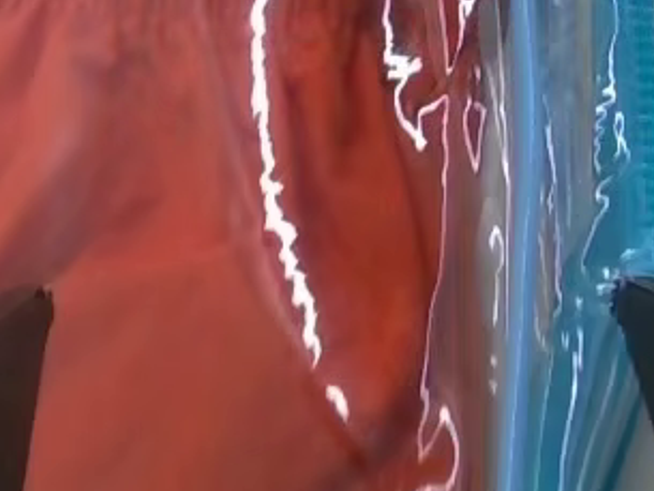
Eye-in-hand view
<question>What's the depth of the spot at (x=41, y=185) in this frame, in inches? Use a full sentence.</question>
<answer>Measured from the camera, the spot at (x=41, y=185) is 6.1 in away.</answer>
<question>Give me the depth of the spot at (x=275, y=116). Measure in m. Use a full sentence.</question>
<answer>The distance from the camera to the spot at (x=275, y=116) is 0.145 m.</answer>
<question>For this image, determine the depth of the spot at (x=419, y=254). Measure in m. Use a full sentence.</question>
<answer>In this image, the depth of the spot at (x=419, y=254) is roughly 0.137 m.</answer>
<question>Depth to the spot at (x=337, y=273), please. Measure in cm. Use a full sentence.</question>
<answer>The spot at (x=337, y=273) sits 13.6 cm from the camera.</answer>
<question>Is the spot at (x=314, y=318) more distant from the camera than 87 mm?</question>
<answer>yes</answer>
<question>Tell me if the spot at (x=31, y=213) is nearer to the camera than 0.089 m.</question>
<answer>no</answer>
